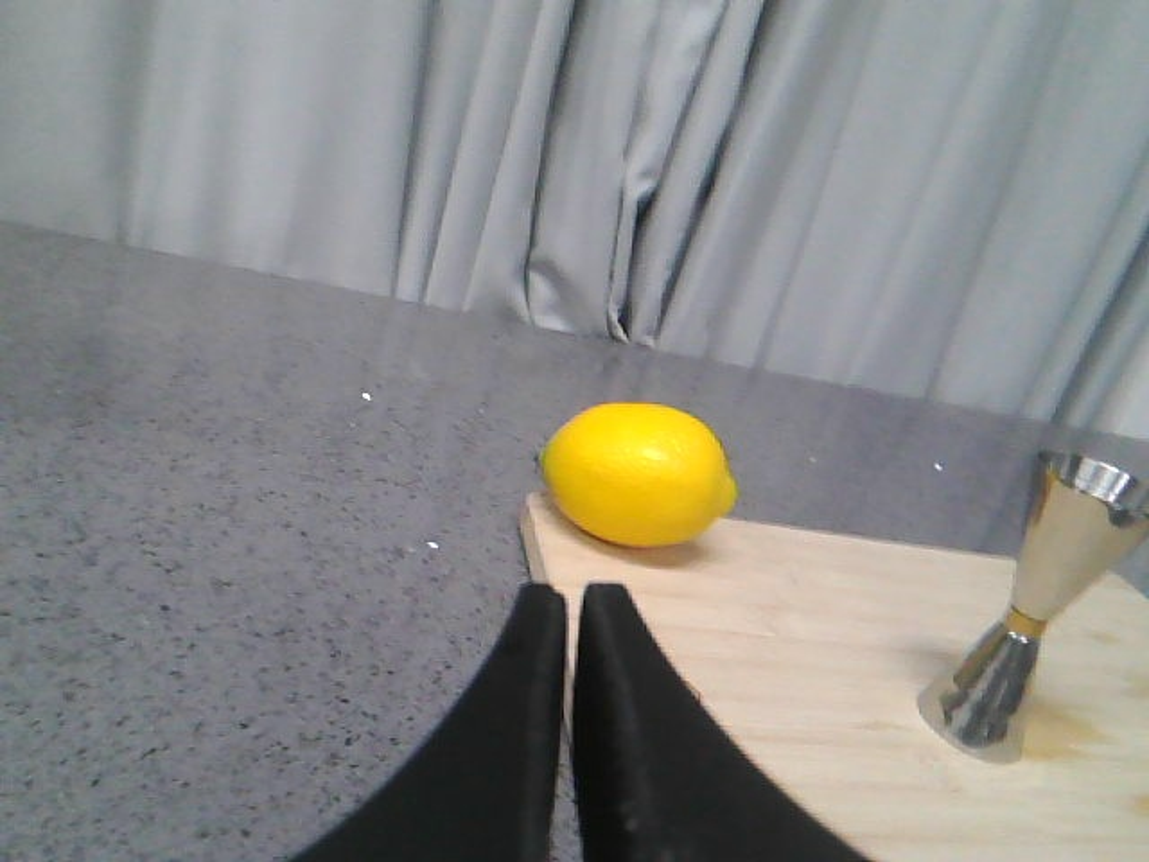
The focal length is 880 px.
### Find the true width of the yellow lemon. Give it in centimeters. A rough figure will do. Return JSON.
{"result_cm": 8}

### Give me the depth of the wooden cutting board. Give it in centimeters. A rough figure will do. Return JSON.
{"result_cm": 37}

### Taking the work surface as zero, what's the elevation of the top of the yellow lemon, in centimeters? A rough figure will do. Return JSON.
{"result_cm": 8}

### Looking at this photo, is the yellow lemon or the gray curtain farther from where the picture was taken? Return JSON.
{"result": "gray curtain"}

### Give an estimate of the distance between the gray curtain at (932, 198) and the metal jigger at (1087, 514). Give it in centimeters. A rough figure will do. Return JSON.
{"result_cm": 53}

